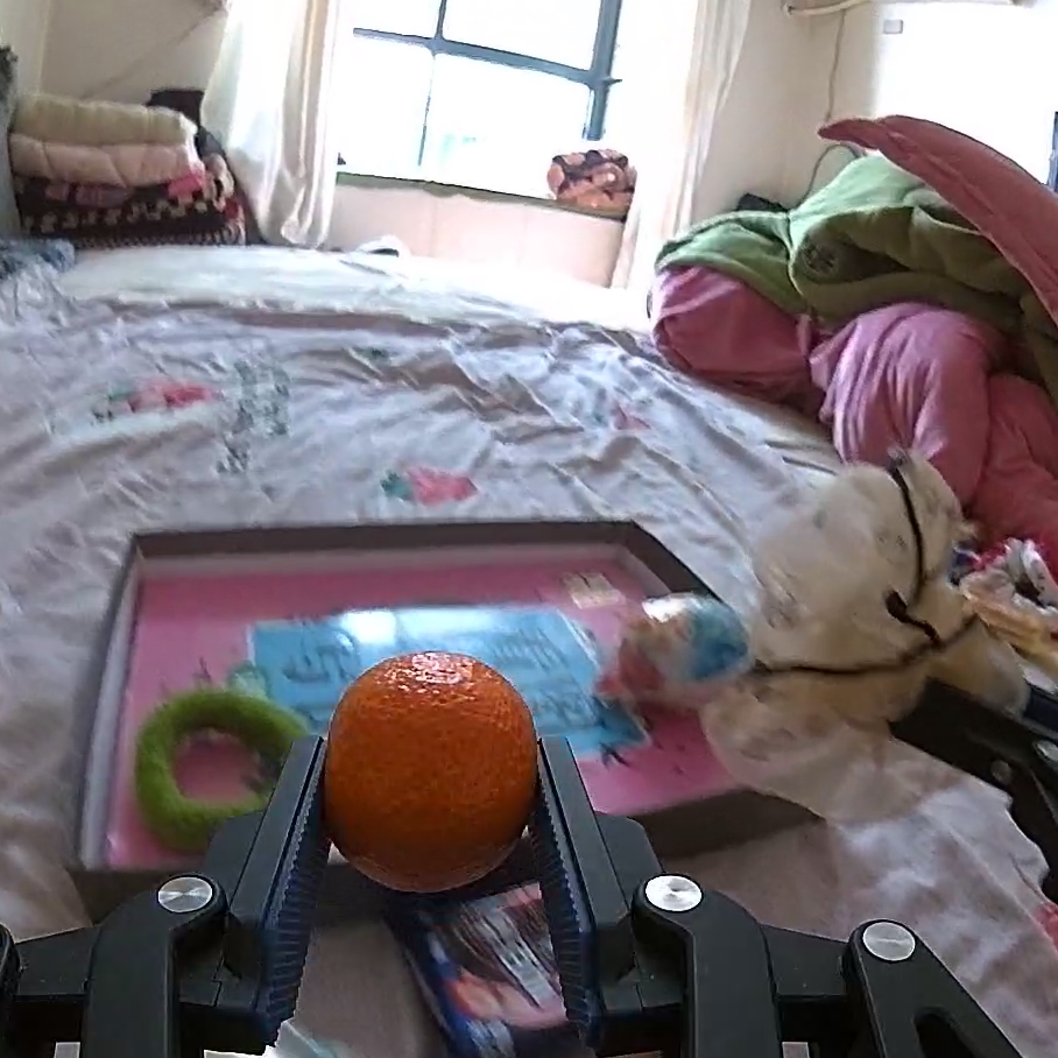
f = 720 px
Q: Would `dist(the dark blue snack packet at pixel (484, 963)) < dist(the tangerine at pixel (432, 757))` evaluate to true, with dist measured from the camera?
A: No
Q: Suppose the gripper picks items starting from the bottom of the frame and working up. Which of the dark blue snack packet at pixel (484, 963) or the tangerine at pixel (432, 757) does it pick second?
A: The tangerine
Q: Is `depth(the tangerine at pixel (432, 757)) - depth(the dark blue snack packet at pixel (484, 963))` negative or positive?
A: Negative
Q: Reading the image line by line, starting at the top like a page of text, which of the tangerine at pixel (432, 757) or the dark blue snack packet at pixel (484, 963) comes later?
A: The dark blue snack packet
